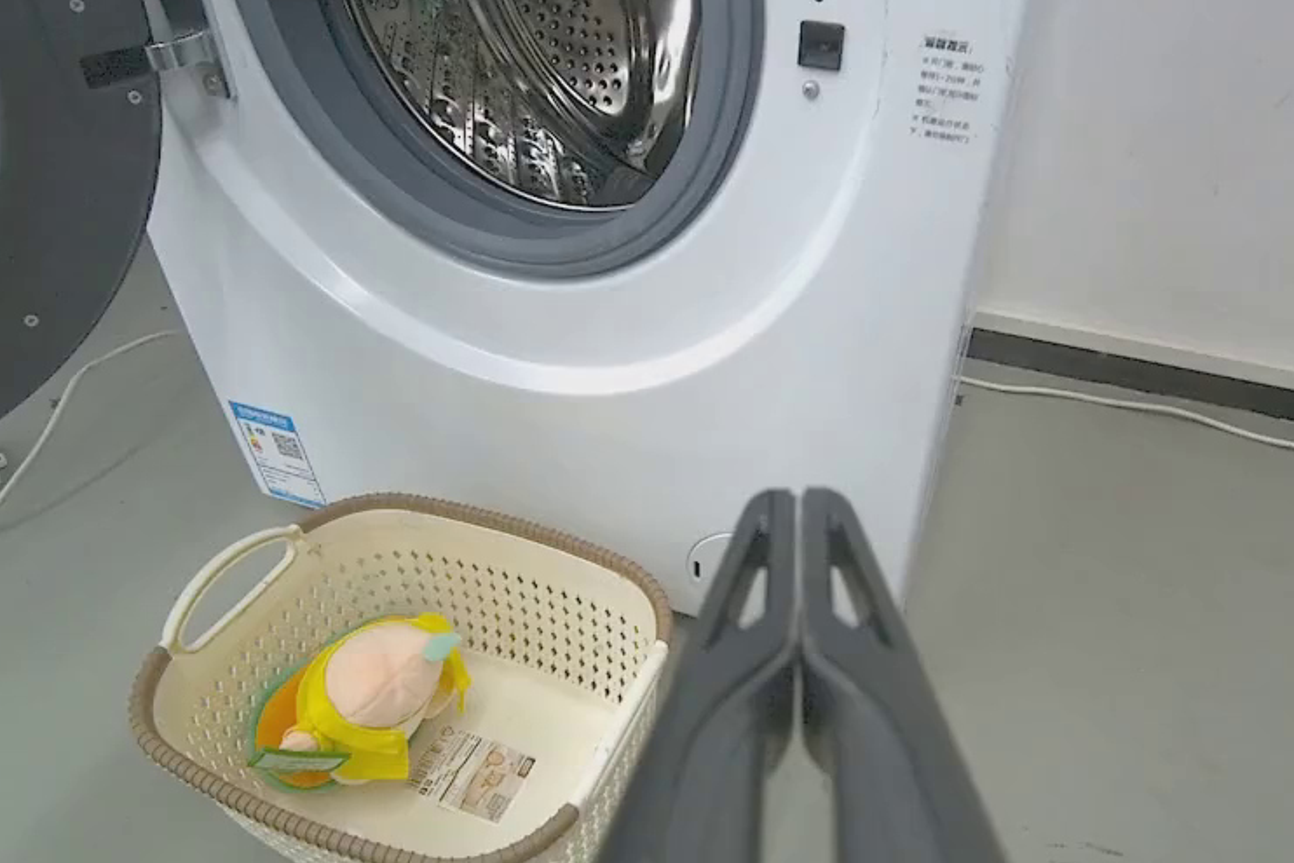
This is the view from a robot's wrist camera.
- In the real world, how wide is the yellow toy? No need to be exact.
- 0.10 metres
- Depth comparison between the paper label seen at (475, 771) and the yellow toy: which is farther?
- the paper label
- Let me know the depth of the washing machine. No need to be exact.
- 0.56 metres
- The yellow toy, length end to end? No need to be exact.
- 0.14 metres
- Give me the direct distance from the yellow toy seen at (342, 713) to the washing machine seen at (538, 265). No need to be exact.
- 0.31 metres
